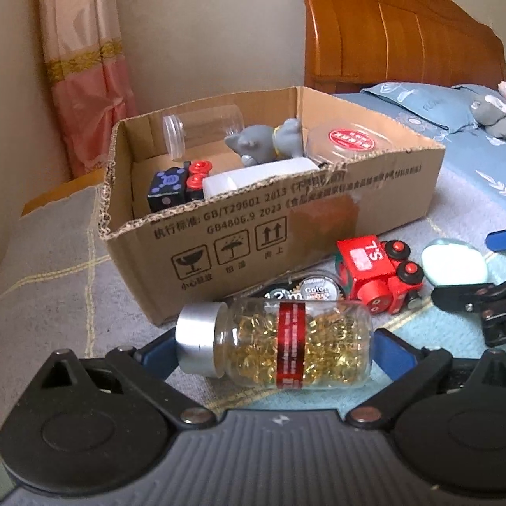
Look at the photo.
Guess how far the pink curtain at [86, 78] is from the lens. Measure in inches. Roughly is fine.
19 in

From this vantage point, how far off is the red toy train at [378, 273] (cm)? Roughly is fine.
17 cm

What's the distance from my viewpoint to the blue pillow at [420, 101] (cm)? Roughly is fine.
83 cm

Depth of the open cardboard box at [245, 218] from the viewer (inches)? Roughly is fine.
6 in

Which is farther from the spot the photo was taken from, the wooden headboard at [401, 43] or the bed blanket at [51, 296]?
the wooden headboard

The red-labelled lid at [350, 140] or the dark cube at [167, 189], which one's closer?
the dark cube

